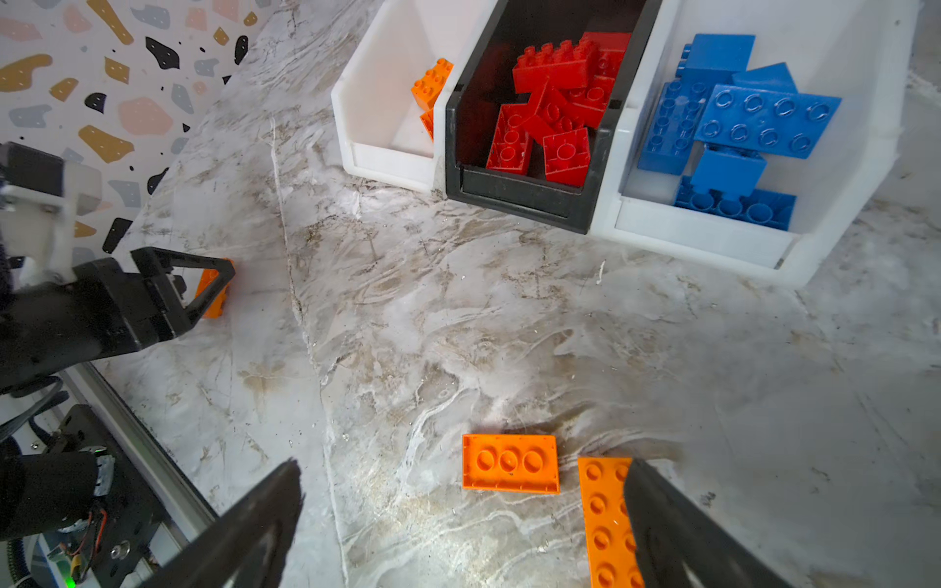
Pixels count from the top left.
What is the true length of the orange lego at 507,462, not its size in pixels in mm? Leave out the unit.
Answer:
63
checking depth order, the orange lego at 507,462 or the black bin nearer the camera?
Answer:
orange lego
